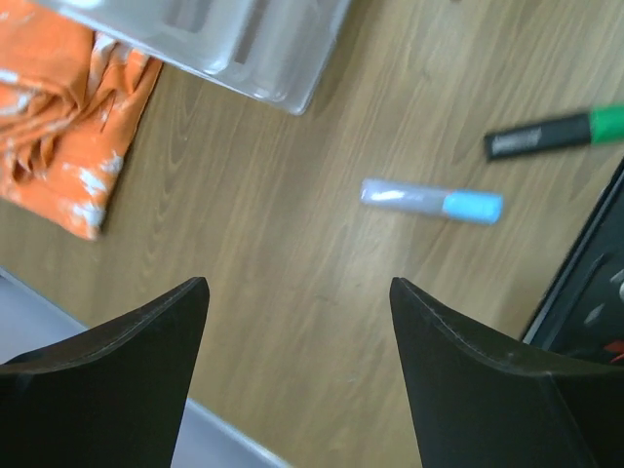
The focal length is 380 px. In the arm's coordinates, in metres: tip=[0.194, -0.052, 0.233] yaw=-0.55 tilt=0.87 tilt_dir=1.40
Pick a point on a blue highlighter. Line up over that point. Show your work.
Blue highlighter: pixel (431, 200)
Going straight down, the gripper lands at: (403, 239)
Offset right in the image ≈ 0.025 m
Offset up in the image ≈ 0.035 m
Image right, in the arm's axes = (cos(yaw), sin(yaw)) = (cos(-0.55), sin(-0.55)) = (0.853, -0.523)
Image up, in the arm's axes = (-sin(yaw), cos(yaw)) = (0.523, 0.853)
Move = offset right × image right + offset up × image up = 0.025 × (0.853, -0.523) + 0.035 × (0.523, 0.853) = (0.040, 0.017) m
Target = tip + move = (0.194, -0.052) + (0.040, 0.017) = (0.234, -0.035) m
Length of the move = √(0.040² + 0.017²) = 0.043 m
Lined up before the move (within 0.02 m)? 0.043 ≥ 0.02, so no
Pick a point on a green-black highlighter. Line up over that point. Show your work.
Green-black highlighter: pixel (556, 133)
Going straight down, the gripper lands at: (403, 239)
Offset right in the image ≈ 0.116 m
Offset up in the image ≈ 0.085 m
Image right, in the arm's axes = (cos(yaw), sin(yaw)) = (cos(-0.55), sin(-0.55)) = (0.853, -0.523)
Image up, in the arm's axes = (-sin(yaw), cos(yaw)) = (0.523, 0.853)
Move = offset right × image right + offset up × image up = 0.116 × (0.853, -0.523) + 0.085 × (0.523, 0.853) = (0.143, 0.012) m
Target = tip + move = (0.194, -0.052) + (0.143, 0.012) = (0.337, -0.040) m
Length of the move = √(0.143² + 0.012²) = 0.144 m
Lined up before the move (within 0.02 m)? 0.144 ≥ 0.02, so no
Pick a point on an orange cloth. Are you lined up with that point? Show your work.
Orange cloth: pixel (58, 128)
Going straight down, the gripper lands at: (403, 239)
Offset right in the image ≈ -0.375 m
Offset up in the image ≈ 0.120 m
Image right, in the arm's axes = (cos(yaw), sin(yaw)) = (cos(-0.55), sin(-0.55)) = (0.853, -0.523)
Image up, in the arm's axes = (-sin(yaw), cos(yaw)) = (0.523, 0.853)
Move = offset right × image right + offset up × image up = -0.375 × (0.853, -0.523) + 0.120 × (0.523, 0.853) = (-0.257, 0.298) m
Target = tip + move = (0.194, -0.052) + (-0.257, 0.298) = (-0.063, 0.246) m
Length of the move = √((-0.257)² + 0.298²) = 0.394 m
Lined up (within 0.02 m)? 0.394 ≥ 0.02, so no
